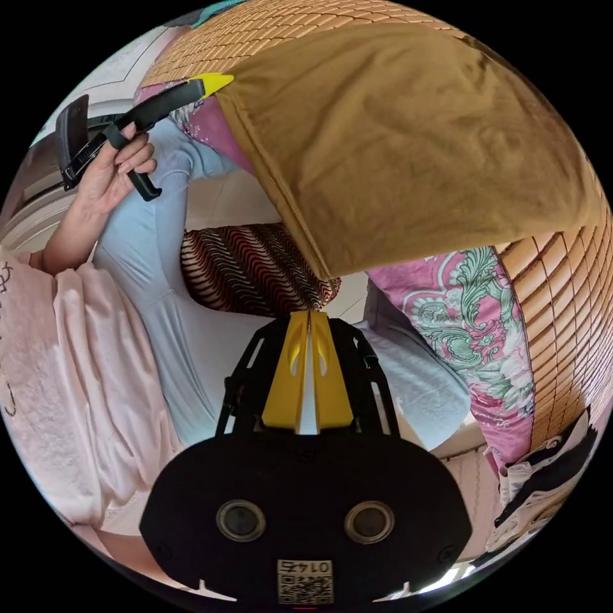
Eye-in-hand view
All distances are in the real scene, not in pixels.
range the spot at column 381, row 244 to the spot at column 428, row 212 = 45 mm.
depth of the spot at column 321, row 248 = 158 mm.
closest to lens, the spot at column 381, row 244 or the spot at column 356, row 440 = The spot at column 356, row 440.
the spot at column 356, row 440 distance from the spot at column 272, row 156 = 209 mm.
